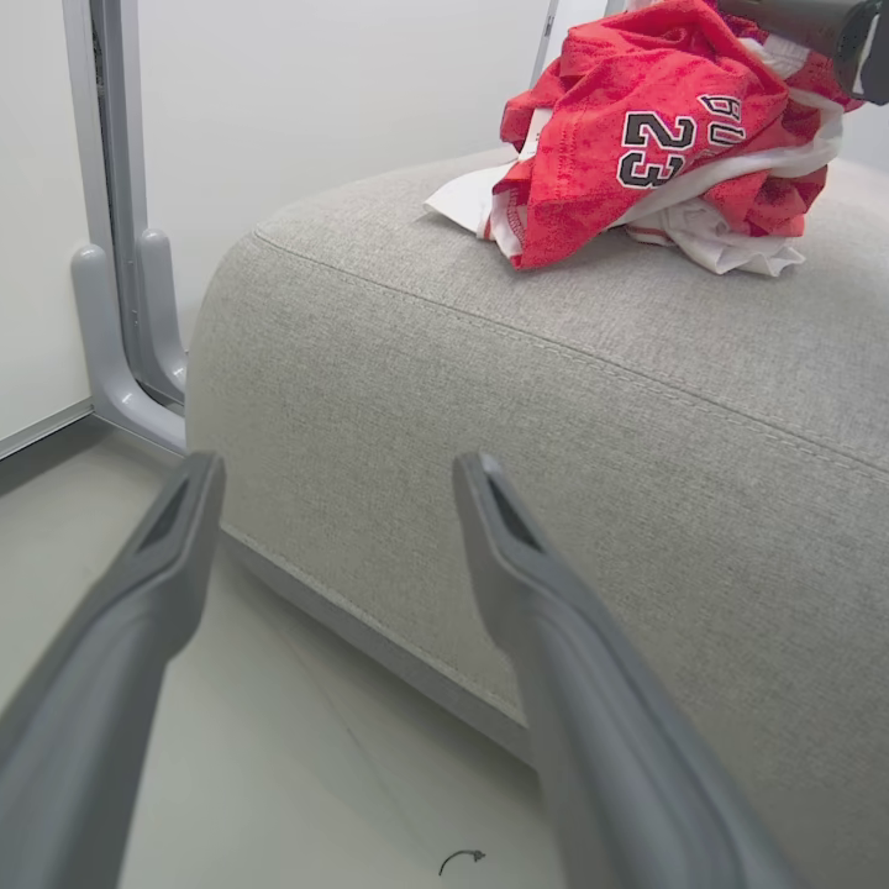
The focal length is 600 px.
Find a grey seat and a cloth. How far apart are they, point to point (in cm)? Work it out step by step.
Grey seat: pixel (822, 452), depth ≈ 23.6 cm
Cloth: pixel (680, 112), depth ≈ 28.2 cm
Offset in the image plane ≈ 16.3 cm
Depth offset = 28.2 - 23.6 = 4.6 cm
Total distance = sqrt(offset in the image plane^2 + depth offset^2) = sqrt(16.3^2 + 4.6^2) = 16.9 cm
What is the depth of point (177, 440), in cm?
62.6
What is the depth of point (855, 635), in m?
0.229
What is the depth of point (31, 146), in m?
0.486
